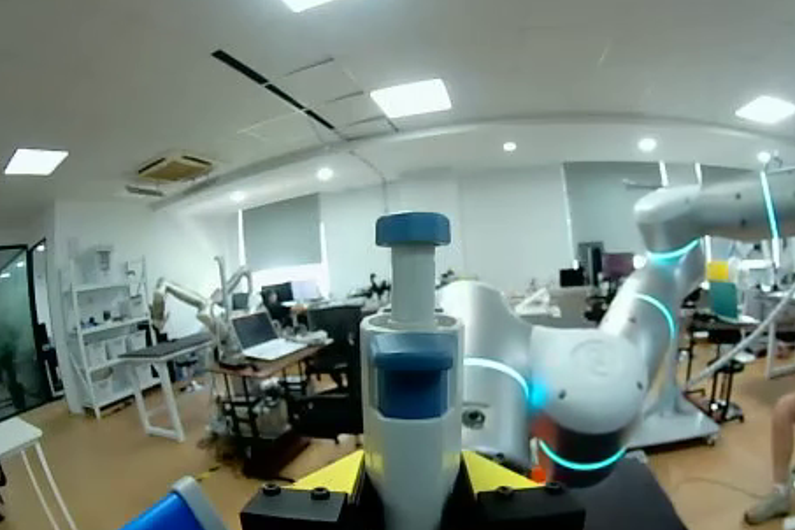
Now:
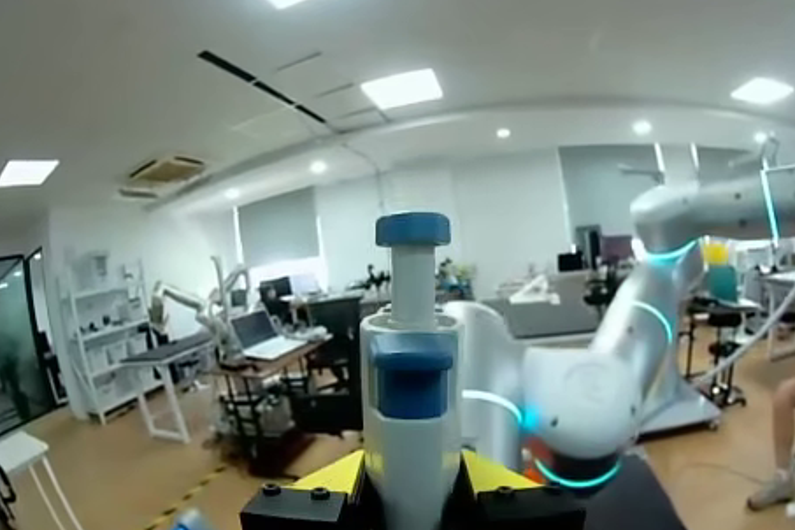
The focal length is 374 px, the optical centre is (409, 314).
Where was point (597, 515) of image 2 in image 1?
[597, 515]
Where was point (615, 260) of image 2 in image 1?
[616, 277]
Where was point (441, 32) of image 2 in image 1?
[452, 43]
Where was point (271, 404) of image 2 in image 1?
[268, 406]
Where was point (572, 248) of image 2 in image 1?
[575, 264]
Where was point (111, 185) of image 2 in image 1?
[118, 180]
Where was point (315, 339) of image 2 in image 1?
[315, 343]
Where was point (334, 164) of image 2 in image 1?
[341, 171]
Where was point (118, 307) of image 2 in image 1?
[119, 304]
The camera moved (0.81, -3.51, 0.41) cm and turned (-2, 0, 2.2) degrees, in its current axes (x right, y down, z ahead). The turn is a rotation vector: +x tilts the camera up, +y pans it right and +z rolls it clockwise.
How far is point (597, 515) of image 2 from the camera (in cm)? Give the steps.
In image 1: (597, 515)
Lens distortion: too large to triangulate
Estimated depth ≈ 50.4 cm
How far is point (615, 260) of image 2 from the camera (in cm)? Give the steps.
In image 1: (616, 277)
Lens distortion: too large to triangulate
Estimated depth ≈ 454.7 cm
